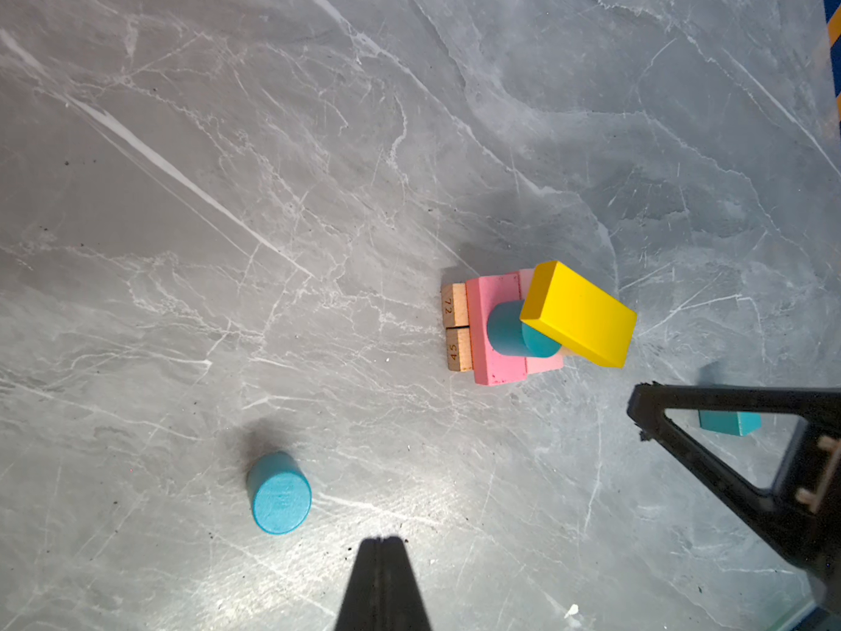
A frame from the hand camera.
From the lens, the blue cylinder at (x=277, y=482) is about 194 mm away.
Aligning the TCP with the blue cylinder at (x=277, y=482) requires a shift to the left.
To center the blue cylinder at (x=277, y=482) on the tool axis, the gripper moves 48 mm to the left and 61 mm down.
